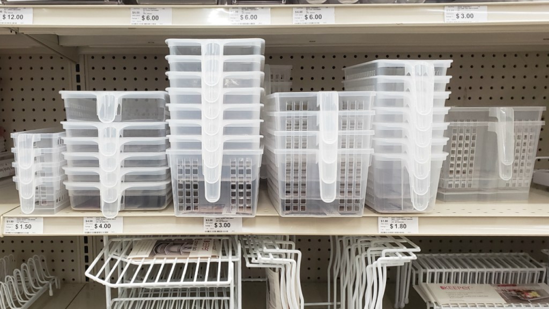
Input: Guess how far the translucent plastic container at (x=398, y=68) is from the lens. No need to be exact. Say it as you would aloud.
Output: fifty-nine centimetres
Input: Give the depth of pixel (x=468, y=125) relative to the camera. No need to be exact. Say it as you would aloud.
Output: sixty-eight centimetres
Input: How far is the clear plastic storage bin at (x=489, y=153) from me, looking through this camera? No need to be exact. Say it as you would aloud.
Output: sixty-nine centimetres
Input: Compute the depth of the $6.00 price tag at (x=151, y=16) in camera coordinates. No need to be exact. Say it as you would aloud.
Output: fifty-eight centimetres
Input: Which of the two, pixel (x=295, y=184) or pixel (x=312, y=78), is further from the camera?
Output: pixel (x=312, y=78)
